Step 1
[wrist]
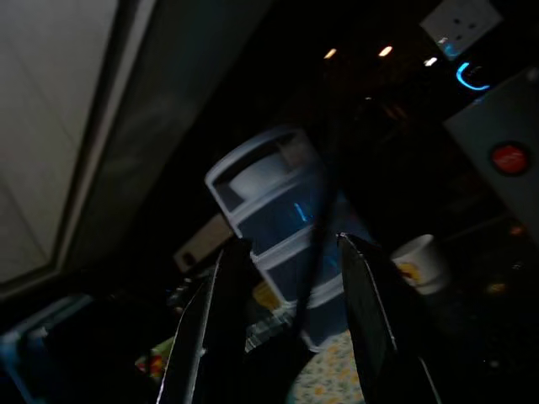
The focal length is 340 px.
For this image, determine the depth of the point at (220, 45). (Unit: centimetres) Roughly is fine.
From the lens, the point at (220, 45) is about 64 cm away.
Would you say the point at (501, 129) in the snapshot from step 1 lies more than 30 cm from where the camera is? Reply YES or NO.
YES.
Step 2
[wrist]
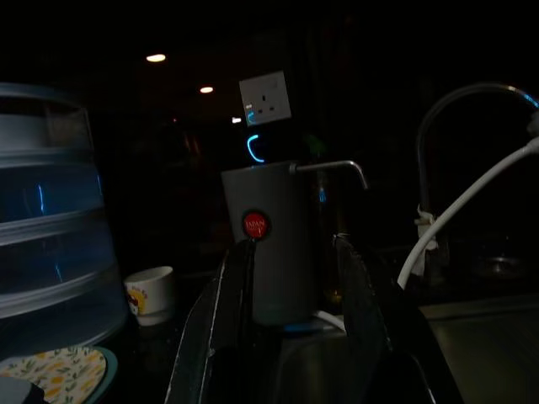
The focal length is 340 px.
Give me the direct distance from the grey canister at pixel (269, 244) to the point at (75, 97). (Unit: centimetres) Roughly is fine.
Measured in 3D, the distance from the grey canister at pixel (269, 244) to the point at (75, 97) is 40 cm.
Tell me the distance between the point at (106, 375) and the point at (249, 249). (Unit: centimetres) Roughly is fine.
Going straight from the point at (106, 375) to the point at (249, 249) covers 40 cm.
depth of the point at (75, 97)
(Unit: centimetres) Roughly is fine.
The point at (75, 97) has a depth from the camera of 57 cm.
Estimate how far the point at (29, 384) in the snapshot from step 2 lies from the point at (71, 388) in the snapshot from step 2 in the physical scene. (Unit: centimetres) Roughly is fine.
Measured in 3D, the distance from the point at (71, 388) in the snapshot from step 2 to the point at (29, 384) in the snapshot from step 2 is 11 cm.
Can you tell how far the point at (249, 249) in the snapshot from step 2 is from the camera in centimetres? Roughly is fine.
Relative to the camera, the point at (249, 249) in the snapshot from step 2 sits at a depth of 10 cm.
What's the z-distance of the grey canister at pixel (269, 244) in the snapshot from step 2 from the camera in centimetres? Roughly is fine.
Along the camera's viewing axis, the grey canister at pixel (269, 244) in the snapshot from step 2 is 51 cm out.
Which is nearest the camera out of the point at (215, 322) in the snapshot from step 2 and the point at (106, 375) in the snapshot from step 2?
Looking at the point at (215, 322) in the snapshot from step 2 and the point at (106, 375) in the snapshot from step 2, the camera sits closer to the point at (215, 322) in the snapshot from step 2.
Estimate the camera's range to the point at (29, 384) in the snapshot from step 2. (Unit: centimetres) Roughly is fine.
The picture puts the point at (29, 384) in the snapshot from step 2 at a depth of 29 cm.
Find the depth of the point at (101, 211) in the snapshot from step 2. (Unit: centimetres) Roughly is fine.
The distance between the lens and the point at (101, 211) in the snapshot from step 2 is 59 cm.
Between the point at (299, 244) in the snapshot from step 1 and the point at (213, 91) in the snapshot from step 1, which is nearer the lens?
Between the point at (213, 91) in the snapshot from step 1 and the point at (299, 244) in the snapshot from step 1, the one more in the foreground is the point at (299, 244) in the snapshot from step 1.
